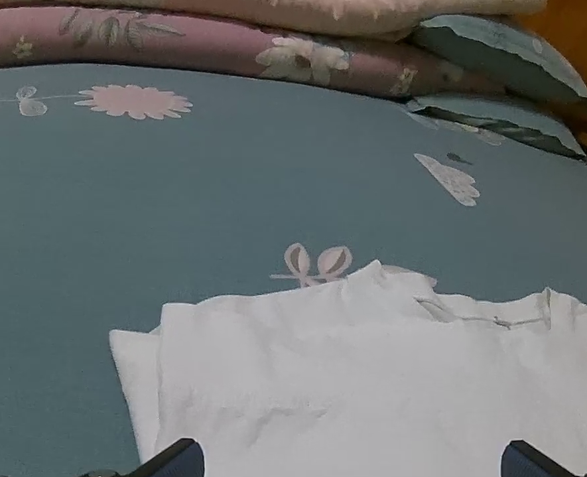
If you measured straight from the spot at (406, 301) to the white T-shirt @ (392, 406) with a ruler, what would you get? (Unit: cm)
9.5cm
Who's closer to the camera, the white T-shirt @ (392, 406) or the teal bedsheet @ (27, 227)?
the white T-shirt
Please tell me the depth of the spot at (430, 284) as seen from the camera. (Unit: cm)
35.2cm
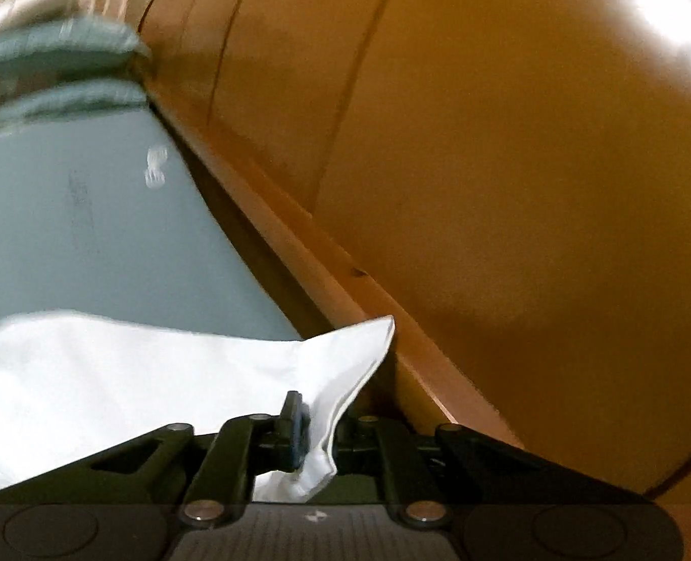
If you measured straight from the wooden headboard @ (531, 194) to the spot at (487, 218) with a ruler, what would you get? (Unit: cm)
2.4cm
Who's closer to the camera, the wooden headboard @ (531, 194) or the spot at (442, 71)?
the wooden headboard @ (531, 194)
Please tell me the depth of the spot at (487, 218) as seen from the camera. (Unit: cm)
15.4cm
